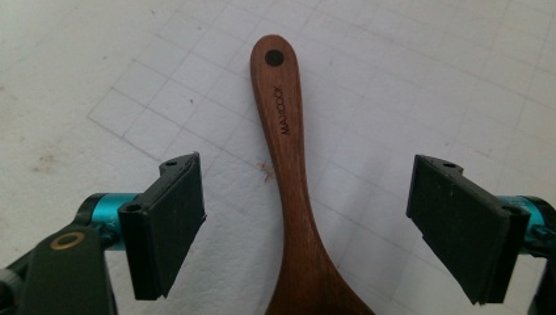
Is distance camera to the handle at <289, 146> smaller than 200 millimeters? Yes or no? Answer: yes
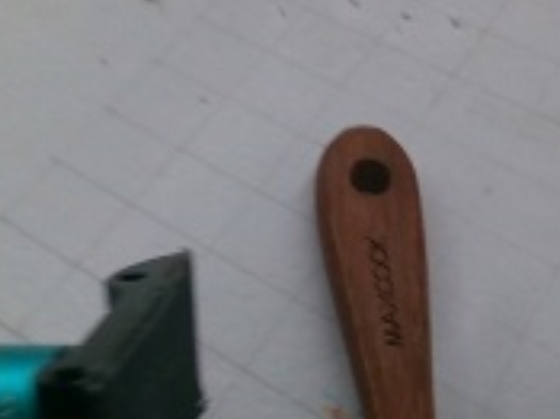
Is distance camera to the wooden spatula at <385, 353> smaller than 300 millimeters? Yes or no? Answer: yes
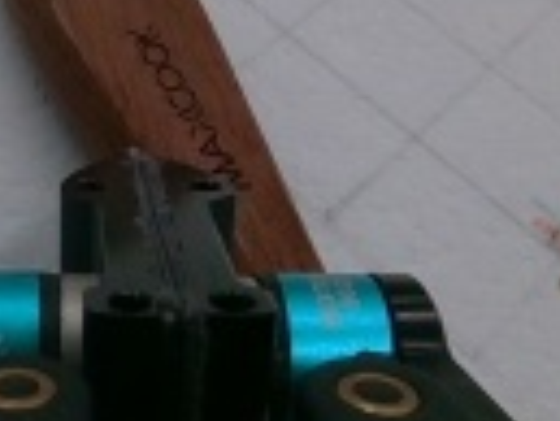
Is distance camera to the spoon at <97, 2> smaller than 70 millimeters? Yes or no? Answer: no
